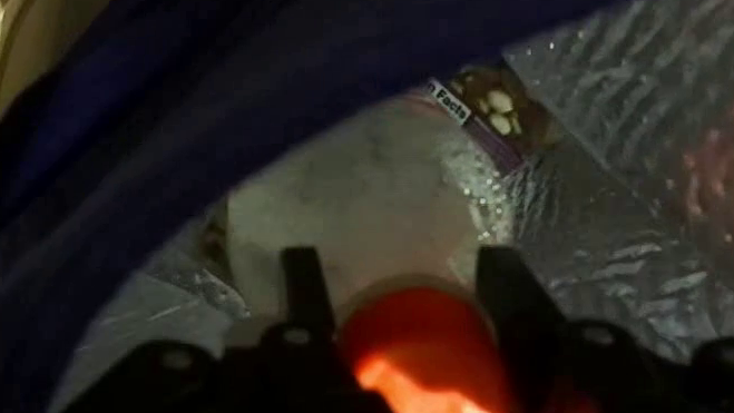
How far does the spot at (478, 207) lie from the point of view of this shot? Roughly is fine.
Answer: 7 inches
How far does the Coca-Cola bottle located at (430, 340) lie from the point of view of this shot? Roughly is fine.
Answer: 6 inches
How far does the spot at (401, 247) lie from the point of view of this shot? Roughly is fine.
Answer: 7 inches
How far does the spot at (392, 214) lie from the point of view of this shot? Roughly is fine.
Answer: 7 inches
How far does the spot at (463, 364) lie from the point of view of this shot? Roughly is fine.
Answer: 6 inches
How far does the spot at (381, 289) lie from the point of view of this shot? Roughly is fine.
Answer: 6 inches
